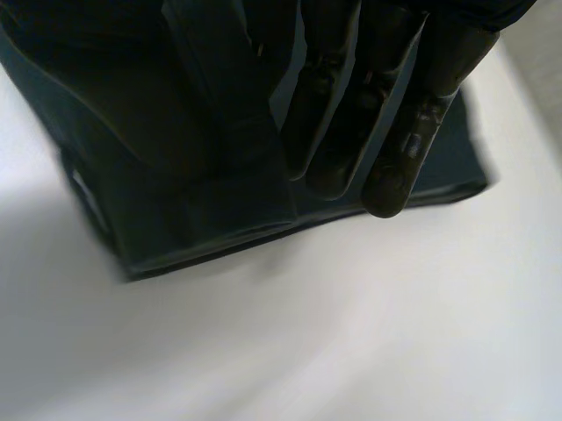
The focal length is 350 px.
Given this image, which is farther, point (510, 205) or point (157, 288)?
point (510, 205)

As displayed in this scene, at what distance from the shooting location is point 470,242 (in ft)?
1.007

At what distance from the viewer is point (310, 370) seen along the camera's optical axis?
0.190 metres

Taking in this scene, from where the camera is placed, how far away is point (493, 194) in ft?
1.191

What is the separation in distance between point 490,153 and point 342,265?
28.5 centimetres

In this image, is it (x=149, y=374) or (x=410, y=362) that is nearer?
(x=149, y=374)

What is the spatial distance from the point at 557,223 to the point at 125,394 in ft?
1.674

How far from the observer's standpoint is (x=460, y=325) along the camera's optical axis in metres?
0.265

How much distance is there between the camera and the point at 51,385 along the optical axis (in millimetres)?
132

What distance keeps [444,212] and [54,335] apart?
292 millimetres

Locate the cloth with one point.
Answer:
(175, 193)

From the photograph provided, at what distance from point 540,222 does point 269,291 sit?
0.382 metres

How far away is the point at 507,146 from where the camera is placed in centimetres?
43.2

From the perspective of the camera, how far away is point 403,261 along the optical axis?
0.253m

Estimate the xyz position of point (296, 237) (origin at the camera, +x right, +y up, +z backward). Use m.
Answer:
(0.011, -0.018, -0.213)

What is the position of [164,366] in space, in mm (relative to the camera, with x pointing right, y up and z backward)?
(-51, -71, -154)

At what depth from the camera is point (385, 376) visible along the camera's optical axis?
0.708ft

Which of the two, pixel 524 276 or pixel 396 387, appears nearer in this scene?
pixel 396 387
